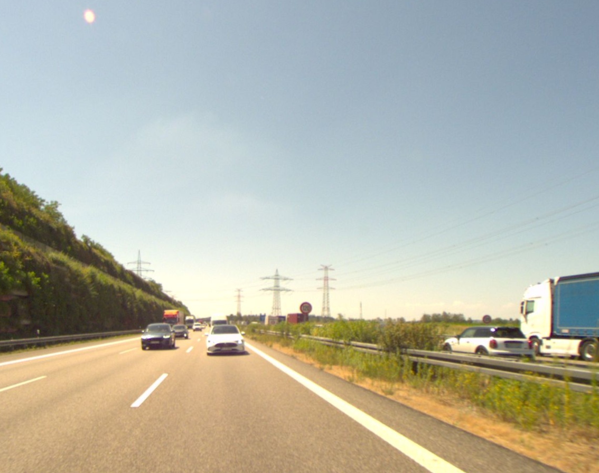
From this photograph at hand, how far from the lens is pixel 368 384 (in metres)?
12.3

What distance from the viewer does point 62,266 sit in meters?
50.0

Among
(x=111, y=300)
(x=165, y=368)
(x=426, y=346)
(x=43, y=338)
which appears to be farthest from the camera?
(x=111, y=300)

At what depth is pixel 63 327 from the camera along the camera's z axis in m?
44.5

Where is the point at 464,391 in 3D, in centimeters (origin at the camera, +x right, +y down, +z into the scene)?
(307, 300, 952)

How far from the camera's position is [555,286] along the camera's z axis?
2681 centimetres

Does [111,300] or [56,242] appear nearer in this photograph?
[56,242]

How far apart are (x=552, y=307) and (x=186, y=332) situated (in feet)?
106

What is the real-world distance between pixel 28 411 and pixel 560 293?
25404 millimetres

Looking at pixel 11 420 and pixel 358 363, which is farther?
pixel 358 363

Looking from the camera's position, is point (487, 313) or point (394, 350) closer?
point (394, 350)

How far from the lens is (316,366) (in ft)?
55.2

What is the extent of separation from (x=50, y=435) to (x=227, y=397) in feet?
13.9

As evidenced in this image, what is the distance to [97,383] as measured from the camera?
12407 mm

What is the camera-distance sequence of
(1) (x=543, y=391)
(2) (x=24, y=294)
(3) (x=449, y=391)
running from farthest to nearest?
(2) (x=24, y=294) > (3) (x=449, y=391) > (1) (x=543, y=391)

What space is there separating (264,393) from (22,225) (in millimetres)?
52321

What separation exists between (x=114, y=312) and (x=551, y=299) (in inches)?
2315

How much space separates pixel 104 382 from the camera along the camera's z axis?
12.4m

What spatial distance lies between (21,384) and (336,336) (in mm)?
12370

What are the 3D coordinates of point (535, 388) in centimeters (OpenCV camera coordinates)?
(315, 212, 699)

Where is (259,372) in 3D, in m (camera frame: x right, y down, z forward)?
(-1.32, 4.34, 14.95)

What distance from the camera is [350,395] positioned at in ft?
33.8

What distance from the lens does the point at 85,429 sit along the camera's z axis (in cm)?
680
